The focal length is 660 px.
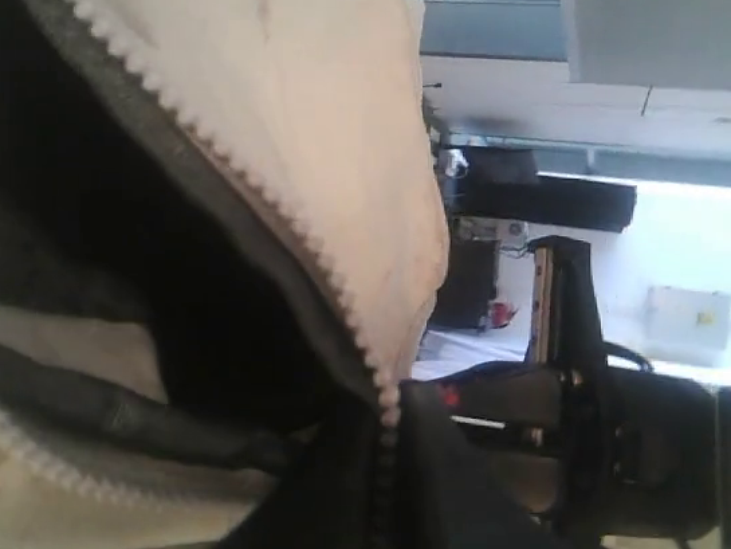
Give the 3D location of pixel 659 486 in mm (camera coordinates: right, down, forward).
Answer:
(113, 81, 258)

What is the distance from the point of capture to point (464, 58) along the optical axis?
2.29 meters

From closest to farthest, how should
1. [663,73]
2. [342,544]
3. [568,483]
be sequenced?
[342,544] < [568,483] < [663,73]

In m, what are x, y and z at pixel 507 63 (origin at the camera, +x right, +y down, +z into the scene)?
(0.488, -0.724, 2.234)

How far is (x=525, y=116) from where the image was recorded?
111.13 inches

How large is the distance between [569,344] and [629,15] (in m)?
1.51

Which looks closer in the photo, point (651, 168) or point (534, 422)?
point (534, 422)

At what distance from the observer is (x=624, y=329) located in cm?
371.1

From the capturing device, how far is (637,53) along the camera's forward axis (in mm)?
1727

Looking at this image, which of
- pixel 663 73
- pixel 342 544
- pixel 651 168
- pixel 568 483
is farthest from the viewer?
pixel 651 168

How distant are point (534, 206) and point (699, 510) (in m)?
3.61

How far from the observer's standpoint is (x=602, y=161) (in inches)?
139.49

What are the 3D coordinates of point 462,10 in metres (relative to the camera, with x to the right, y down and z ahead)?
(0.342, -0.936, 2.302)

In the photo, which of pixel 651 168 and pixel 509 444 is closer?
pixel 509 444

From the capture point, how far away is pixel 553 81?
2.30 m

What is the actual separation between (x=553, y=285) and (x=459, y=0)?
2.24 m

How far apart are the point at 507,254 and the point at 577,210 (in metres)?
0.47

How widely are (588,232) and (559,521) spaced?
367.8 cm

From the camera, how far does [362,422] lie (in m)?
0.10

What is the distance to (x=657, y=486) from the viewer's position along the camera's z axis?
0.26 metres

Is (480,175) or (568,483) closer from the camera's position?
(568,483)

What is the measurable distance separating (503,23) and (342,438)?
2.38 metres

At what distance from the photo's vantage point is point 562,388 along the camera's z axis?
0.28 m
